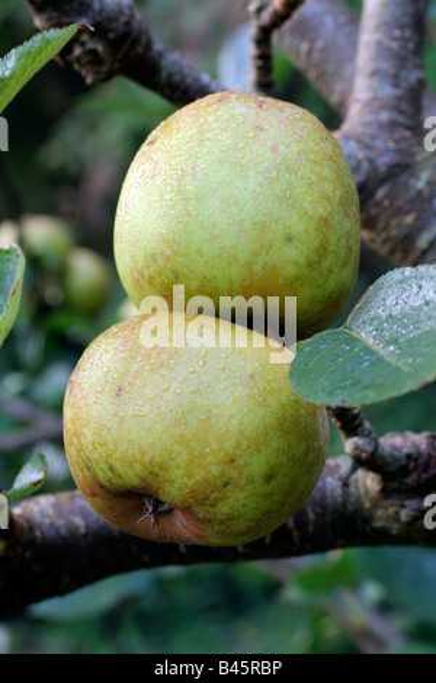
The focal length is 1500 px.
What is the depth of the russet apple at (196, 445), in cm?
39.2
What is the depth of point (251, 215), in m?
0.406
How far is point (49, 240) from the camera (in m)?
1.848
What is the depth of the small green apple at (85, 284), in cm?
180.8
